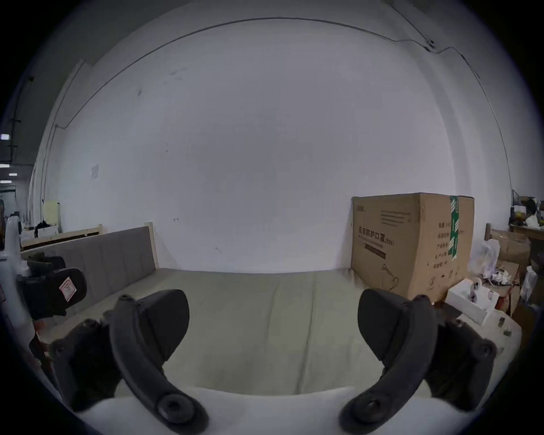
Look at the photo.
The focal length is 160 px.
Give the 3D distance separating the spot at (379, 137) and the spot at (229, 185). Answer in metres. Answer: 1.158m
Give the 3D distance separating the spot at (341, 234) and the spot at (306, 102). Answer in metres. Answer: 0.968m
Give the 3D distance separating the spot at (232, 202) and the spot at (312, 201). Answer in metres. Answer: 0.523m
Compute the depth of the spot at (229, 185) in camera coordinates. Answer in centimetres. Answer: 102.9cm
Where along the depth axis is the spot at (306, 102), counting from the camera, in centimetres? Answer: 94.8cm
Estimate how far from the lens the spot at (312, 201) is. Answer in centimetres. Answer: 101.1cm
